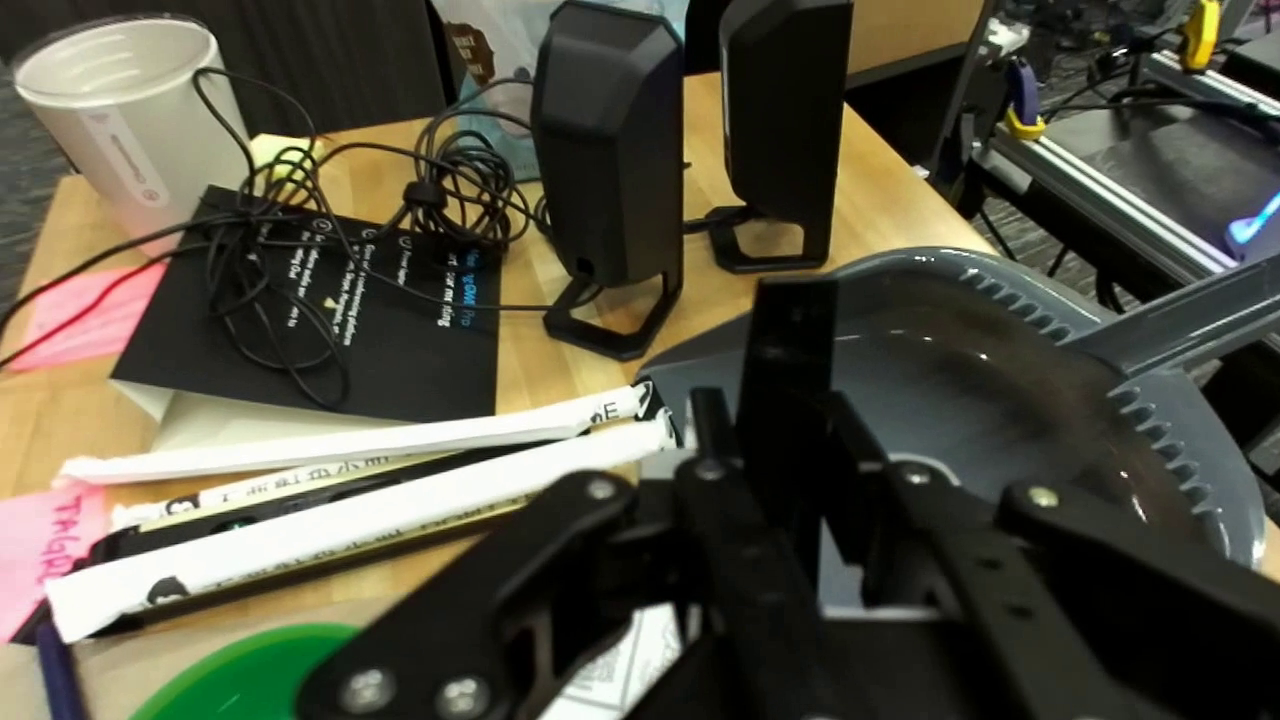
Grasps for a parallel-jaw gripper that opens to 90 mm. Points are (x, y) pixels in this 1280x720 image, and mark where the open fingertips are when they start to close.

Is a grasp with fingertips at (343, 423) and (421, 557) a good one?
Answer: No

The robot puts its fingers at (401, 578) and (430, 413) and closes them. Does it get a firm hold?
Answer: Yes

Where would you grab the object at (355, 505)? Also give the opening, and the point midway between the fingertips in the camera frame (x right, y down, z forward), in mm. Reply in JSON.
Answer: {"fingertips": [[389, 565], [402, 424]], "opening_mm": 77, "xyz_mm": [-110, 58, 330]}

